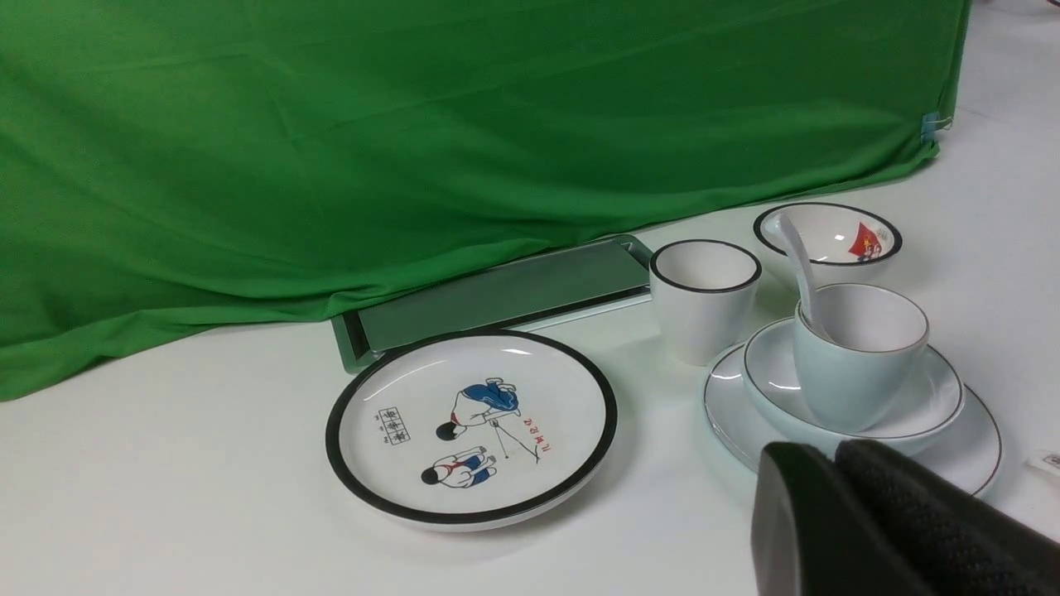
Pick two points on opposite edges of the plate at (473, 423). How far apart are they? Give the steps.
Physical span ≈ 18.6 cm
Edges: (325, 436), (615, 426)
Apparent span = sqrt((615 - 325)^2 + (436 - 426)^2) = 290 px
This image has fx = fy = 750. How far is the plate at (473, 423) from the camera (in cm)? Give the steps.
Depth = focal length * physical span / apparent span = 750 * 18.6 / 290 = 48.1 cm
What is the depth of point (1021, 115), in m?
0.970
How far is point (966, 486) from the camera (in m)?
0.438
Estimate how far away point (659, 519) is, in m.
0.442
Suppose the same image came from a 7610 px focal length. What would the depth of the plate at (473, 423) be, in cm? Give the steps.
Depth = focal length * physical span / apparent span = 7610 * 18.6 / 290 = 488.1 cm
